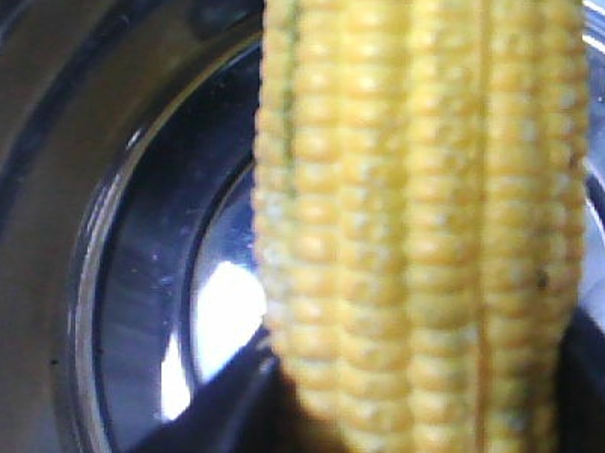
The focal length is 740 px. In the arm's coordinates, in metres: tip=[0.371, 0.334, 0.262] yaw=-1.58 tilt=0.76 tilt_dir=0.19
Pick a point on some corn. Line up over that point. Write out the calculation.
Corn: at (421, 147)
Spot straight below the gripper: (413, 361)
Error right in the picture ≈ 0.010 m
Error up in the picture ≈ 0.019 m
Picture right, in the arm's axes = (cos(yaw), sin(yaw)) = (cos(-1.58), sin(-1.58)) = (-0.009, -1.000)
Picture up, in the arm's axes = (-sin(yaw), cos(yaw)) = (1.000, -0.009)
Move = error right × picture right + error up × picture up = 0.010 × (-0.009, -1.000) + 0.019 × (1.000, -0.009) = (0.019, -0.010) m
Goal = tip + move = (0.371, 0.334) + (0.019, -0.010) = (0.390, 0.324) m
Distance to move = √(0.019² + (-0.010)²) = 0.021 m
Lined up before the move (within 0.02 m)? 0.021 ≥ 0.02, so no
